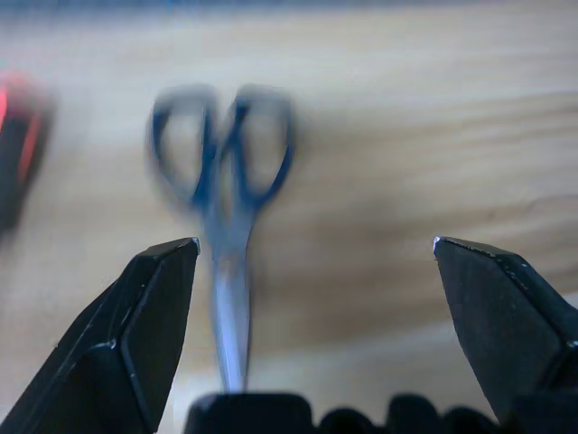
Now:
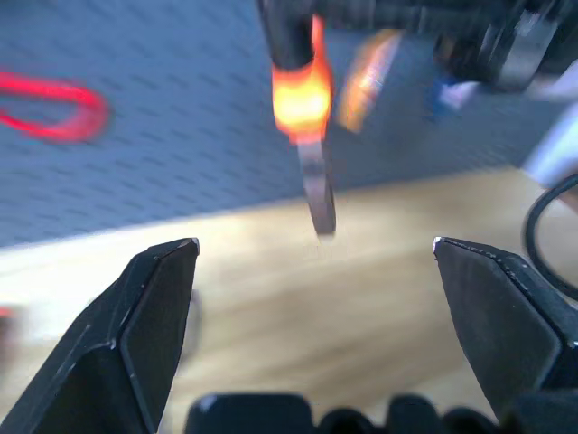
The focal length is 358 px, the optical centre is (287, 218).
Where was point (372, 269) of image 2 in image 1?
[554, 114]
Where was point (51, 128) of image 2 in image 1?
out of view
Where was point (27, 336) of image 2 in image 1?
[74, 143]
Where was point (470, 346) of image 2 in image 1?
on the gripper
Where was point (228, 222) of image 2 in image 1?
[343, 20]
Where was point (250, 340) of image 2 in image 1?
[375, 187]
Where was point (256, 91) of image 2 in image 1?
out of view
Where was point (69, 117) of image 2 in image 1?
out of view
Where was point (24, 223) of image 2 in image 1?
out of view
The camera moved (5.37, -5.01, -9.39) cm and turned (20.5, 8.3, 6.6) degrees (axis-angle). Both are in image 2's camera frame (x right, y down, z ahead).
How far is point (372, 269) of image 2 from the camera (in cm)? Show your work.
Same point in image 1: (554, 114)
Lens distortion: too large to triangulate
Estimated depth: about 37.2 cm
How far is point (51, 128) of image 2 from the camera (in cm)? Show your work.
Same point in image 1: out of view, so can't triangulate
Estimated depth: about 26.8 cm
